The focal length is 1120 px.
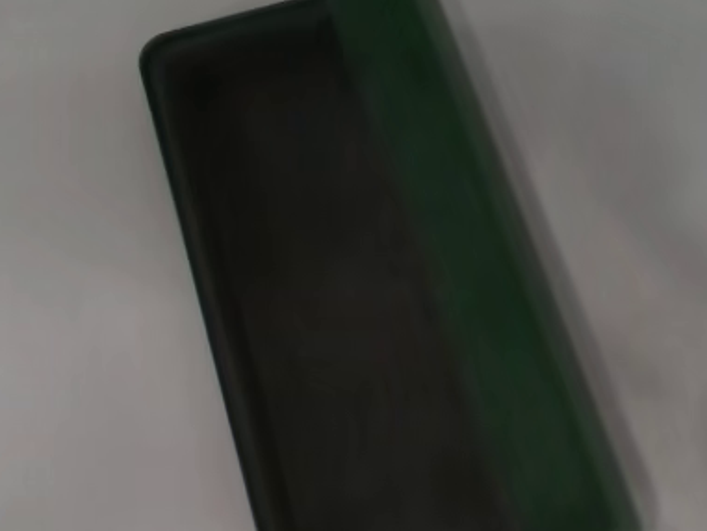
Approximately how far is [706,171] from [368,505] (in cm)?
13.4

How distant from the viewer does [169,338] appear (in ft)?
0.965

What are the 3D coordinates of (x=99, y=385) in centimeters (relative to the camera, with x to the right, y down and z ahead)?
(-6.5, 3.0, 28.8)

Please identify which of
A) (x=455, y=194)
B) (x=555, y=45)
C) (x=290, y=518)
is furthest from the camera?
(x=555, y=45)

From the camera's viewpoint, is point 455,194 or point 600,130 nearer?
point 455,194

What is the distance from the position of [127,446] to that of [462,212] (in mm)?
113

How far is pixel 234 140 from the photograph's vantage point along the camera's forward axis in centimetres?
30.6

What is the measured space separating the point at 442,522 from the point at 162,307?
3.64 inches

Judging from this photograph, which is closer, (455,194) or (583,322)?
(455,194)

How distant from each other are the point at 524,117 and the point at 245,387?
109 millimetres

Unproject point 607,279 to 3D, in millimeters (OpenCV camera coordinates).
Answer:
(68, 4, 299)

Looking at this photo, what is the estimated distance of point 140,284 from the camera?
0.301m

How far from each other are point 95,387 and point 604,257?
0.452ft

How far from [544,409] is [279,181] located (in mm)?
119

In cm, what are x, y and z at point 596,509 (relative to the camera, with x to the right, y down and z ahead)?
(4.4, 4.4, 20.2)

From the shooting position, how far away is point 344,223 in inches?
11.70

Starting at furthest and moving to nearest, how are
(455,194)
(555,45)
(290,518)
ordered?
(555,45) > (290,518) > (455,194)

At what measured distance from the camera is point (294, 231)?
0.297 m

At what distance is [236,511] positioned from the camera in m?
0.274

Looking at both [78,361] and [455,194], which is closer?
[455,194]

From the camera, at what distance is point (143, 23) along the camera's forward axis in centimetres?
33.3

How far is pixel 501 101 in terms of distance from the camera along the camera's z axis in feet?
1.041

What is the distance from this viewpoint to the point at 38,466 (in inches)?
11.03
